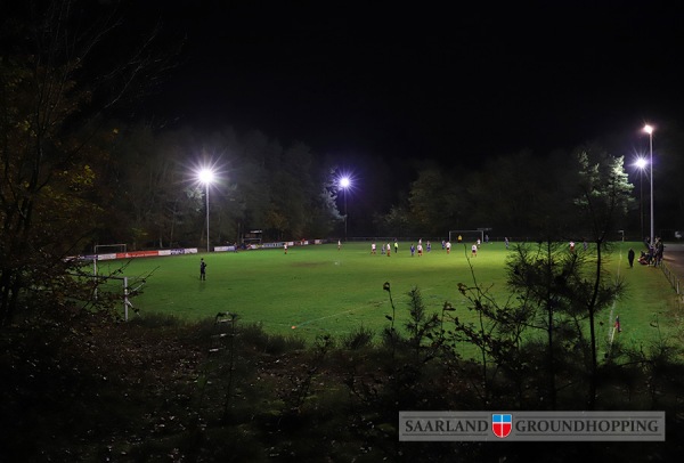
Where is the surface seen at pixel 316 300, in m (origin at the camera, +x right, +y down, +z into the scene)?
(-1.17, 3.15, 23.11)

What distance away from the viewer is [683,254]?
4466cm

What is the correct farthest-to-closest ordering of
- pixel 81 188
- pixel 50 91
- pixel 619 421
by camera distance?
pixel 81 188 → pixel 50 91 → pixel 619 421

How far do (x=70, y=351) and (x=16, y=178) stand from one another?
285 cm

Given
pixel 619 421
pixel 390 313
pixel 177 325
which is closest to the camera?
pixel 619 421

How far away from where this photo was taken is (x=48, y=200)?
26.2ft

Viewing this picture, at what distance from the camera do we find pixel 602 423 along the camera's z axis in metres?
4.93

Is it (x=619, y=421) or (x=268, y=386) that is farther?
(x=268, y=386)

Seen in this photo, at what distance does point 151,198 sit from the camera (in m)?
65.8

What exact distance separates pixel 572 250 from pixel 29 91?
8.02 meters

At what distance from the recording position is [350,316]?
18969mm

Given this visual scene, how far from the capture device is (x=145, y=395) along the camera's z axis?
7414 mm

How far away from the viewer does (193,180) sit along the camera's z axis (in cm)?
7006

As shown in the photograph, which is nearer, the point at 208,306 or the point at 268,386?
the point at 268,386

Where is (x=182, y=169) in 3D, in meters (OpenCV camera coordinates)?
(-21.85, -8.54, 69.44)

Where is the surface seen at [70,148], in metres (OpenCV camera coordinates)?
(-4.42, -1.34, 8.22)

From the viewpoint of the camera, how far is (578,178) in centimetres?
7762

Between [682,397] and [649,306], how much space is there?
16.7 meters

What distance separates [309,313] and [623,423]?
1558cm

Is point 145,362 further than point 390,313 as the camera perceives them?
No

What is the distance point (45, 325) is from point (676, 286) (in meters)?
25.4

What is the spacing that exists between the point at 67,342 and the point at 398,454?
5.17 m

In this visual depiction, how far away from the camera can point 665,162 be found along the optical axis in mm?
77250
